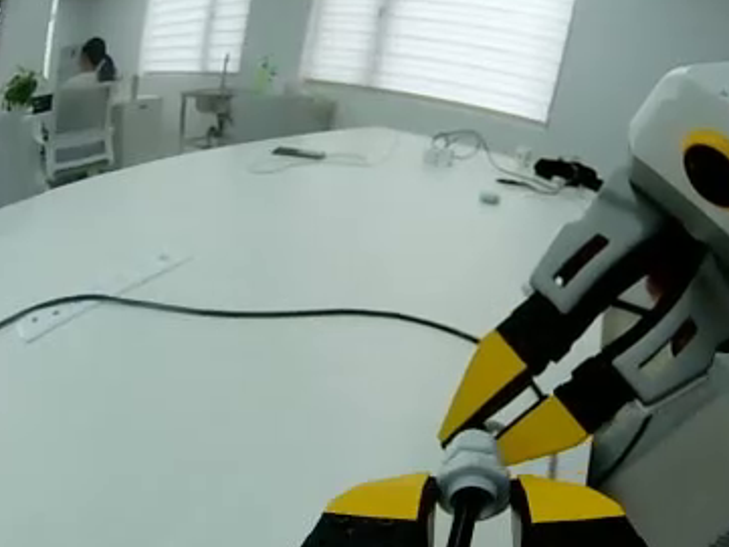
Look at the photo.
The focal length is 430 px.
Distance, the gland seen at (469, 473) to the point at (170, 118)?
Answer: approx 4.280 metres
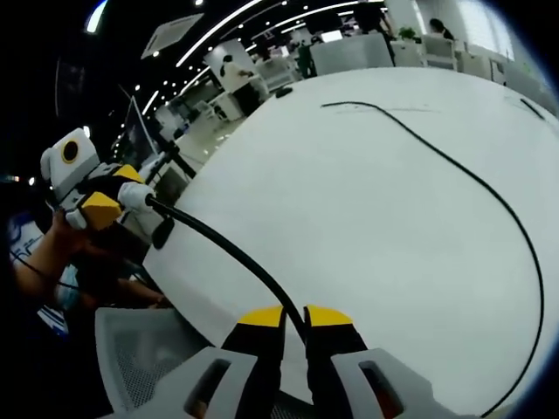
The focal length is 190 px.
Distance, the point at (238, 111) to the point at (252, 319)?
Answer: approx 4.270 metres
